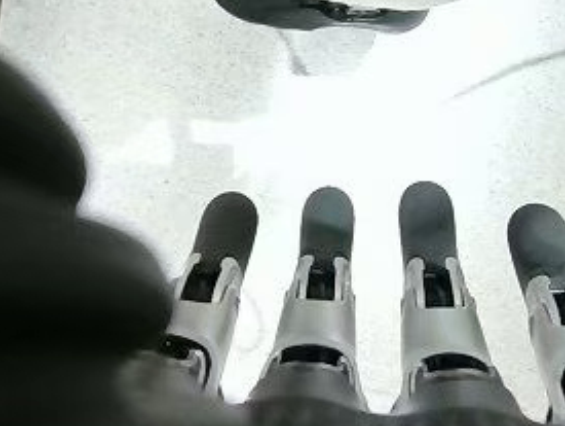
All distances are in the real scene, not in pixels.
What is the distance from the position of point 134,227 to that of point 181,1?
0.626 ft

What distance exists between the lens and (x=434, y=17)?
490 mm

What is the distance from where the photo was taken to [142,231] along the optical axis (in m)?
0.530

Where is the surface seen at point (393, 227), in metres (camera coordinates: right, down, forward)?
(0.097, 0.012, 0.523)

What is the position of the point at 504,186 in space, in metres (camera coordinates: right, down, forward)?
(0.191, -0.023, 0.512)

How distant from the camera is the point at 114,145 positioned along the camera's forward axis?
517 mm

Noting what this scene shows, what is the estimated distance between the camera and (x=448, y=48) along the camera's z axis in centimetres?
49.4

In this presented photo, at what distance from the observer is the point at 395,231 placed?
1.717ft

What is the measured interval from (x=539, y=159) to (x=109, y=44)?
1.206 ft

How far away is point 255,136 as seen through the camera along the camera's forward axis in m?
0.515

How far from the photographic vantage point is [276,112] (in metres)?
0.511

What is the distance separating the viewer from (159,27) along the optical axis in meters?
0.501

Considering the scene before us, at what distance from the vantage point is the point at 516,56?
1.613 feet

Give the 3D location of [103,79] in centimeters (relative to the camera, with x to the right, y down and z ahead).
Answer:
(-14.4, -10.9, 50.7)
